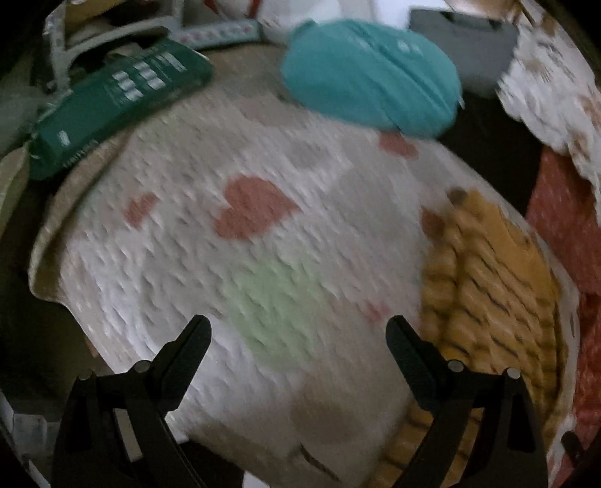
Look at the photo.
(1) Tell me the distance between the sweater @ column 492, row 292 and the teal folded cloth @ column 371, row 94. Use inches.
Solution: Close to 13.8 inches.
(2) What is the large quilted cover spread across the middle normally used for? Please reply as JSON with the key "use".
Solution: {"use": "covering a bed and keeping people warm"}
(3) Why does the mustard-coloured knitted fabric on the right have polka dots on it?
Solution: It doesn't have polka dots; it has dark stripes.
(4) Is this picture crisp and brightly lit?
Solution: No, it's rather dim and soft, with fine details blurred.
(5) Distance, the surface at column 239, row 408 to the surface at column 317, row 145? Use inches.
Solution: The distance is about 13.5 inches.
